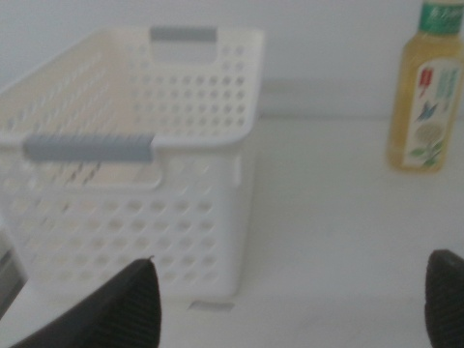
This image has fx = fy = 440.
In this image, the closer of the bottle near 434,59 and the basket near 109,141 to the gripper's fingertips is the basket.
Horizontally, the gripper falls on this side of the green label near 443,15 in the photo: left
In image terms, the vertical direction the green label near 443,15 must move to reach the basket near 109,141 is down.
Pushing the basket near 109,141 to the green label near 443,15 moves it, in depth from the camera, farther
